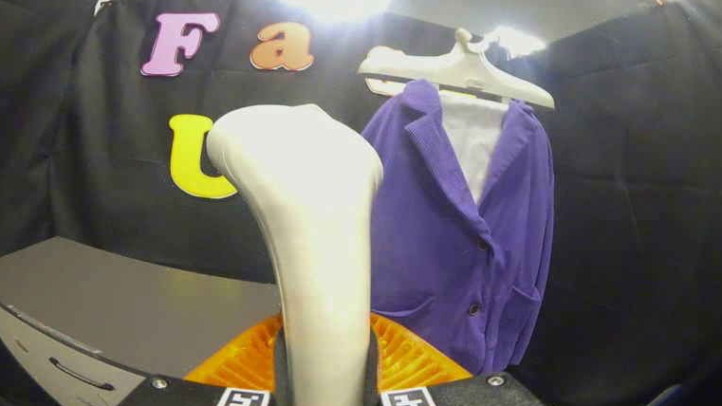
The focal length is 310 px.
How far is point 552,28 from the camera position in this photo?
2581 millimetres

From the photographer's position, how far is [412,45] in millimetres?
1046

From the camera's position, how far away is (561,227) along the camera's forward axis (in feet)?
2.77

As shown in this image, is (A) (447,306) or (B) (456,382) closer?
(B) (456,382)

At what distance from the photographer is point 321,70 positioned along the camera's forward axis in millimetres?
1001

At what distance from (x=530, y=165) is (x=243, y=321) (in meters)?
0.54

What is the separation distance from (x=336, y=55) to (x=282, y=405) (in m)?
1.16

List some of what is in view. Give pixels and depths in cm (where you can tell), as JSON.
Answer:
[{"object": "white plastic hanger", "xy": [460, 74]}, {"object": "purple button-front cardigan", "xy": [470, 233], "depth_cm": 45.6}, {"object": "upright cream-white garment steamer", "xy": [308, 252], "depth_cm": 12.0}]

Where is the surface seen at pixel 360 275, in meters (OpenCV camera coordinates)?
(0.000, 0.034, 0.125)

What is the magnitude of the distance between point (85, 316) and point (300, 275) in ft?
1.39

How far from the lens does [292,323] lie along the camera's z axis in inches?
4.44

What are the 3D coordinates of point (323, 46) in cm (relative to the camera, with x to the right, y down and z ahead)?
(-12.7, -65.4, 100.0)

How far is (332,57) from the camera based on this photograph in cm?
100.4

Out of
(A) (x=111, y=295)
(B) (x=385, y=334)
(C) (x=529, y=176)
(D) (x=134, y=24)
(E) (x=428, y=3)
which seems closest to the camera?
(B) (x=385, y=334)

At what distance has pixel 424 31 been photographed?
1.06m

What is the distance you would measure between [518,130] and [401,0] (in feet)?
10.38

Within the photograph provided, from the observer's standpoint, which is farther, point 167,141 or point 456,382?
point 167,141

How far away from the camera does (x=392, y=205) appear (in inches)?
17.81
